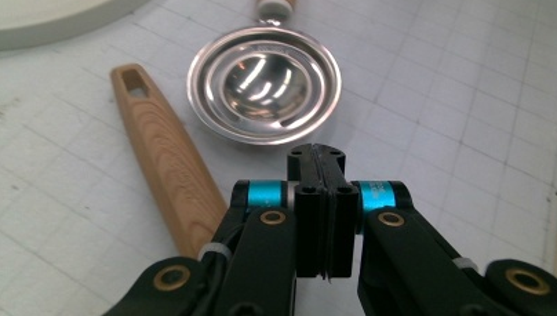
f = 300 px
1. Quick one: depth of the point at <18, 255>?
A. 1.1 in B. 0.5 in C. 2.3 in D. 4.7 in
D
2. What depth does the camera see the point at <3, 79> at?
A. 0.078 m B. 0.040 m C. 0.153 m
C
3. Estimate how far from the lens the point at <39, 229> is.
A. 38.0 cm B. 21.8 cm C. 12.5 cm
C
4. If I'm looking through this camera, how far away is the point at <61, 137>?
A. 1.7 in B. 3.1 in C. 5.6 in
C
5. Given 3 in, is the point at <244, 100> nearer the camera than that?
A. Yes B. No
B
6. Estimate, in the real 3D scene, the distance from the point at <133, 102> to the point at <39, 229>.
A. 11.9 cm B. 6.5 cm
B
